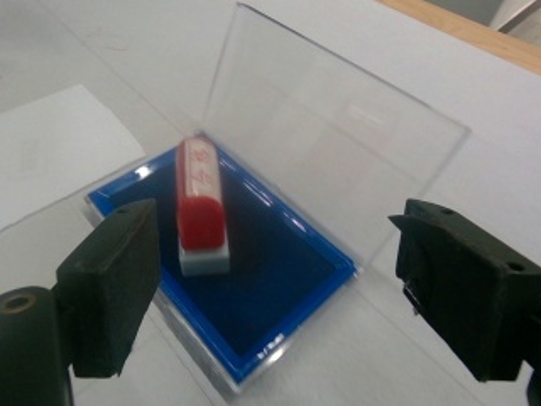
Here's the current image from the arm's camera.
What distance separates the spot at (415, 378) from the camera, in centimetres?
17.8 cm.
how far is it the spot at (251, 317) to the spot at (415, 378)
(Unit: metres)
0.083 m.
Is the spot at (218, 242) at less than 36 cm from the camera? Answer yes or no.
Yes.
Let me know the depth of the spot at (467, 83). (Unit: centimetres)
33.6 cm.
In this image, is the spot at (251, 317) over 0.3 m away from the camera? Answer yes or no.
No.
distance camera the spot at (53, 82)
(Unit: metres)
0.291 m.
